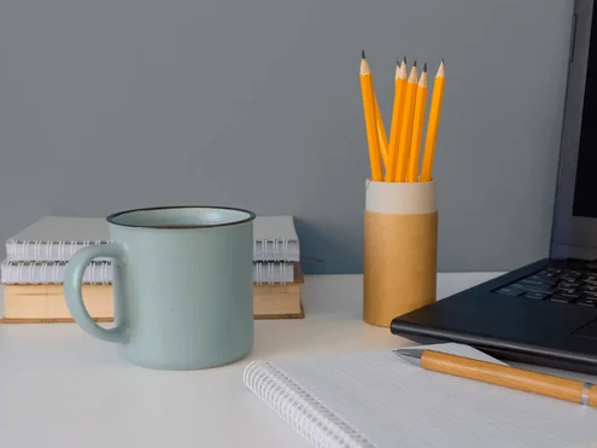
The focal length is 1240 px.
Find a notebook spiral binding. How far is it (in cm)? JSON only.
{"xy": [72, 246], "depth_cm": 85.9}
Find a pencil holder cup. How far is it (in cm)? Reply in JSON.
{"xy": [399, 249], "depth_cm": 85.3}
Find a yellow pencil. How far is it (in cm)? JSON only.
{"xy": [370, 120], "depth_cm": 85.7}
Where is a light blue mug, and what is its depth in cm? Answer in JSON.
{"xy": [175, 286], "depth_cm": 75.3}
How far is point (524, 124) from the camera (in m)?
1.028
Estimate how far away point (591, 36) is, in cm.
96.6
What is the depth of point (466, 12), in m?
1.010
